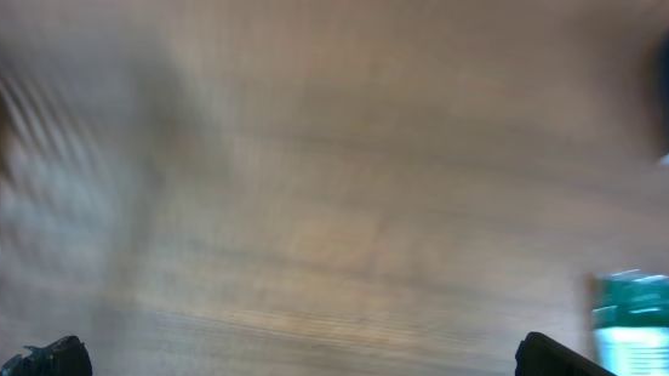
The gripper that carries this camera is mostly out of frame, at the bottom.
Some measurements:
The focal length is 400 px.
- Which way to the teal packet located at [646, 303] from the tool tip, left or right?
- Right.
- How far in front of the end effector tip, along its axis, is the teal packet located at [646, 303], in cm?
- ~18.4 cm.
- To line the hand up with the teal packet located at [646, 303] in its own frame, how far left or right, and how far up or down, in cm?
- Right: 27.2 cm, then down: 12.9 cm.
